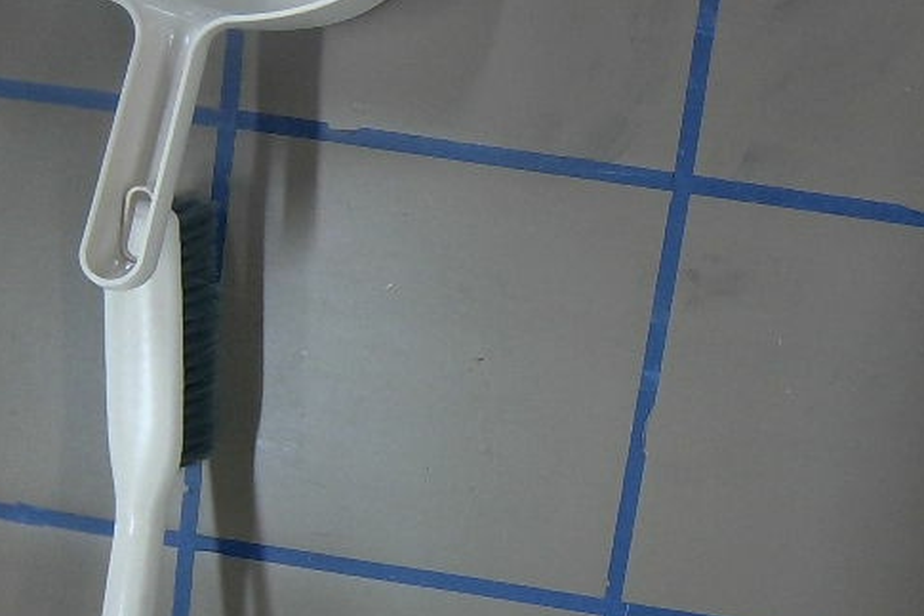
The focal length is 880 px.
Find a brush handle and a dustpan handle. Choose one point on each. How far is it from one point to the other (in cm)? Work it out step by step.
Brush handle: at (143, 330), depth ≈ 43.0 cm
Dustpan handle: at (126, 220), depth ≈ 39.2 cm
Difference in the image plane ≈ 5.1 cm
Depth difference = 43.0 - 39.2 = 3.8 cm
Total distance = sqrt(difference in the image plane^2 + depth difference^2) = sqrt(5.1^2 + 3.8^2) = 6.4 cm
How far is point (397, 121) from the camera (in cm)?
46.7
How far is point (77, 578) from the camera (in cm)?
50.9
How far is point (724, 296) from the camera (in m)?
0.47
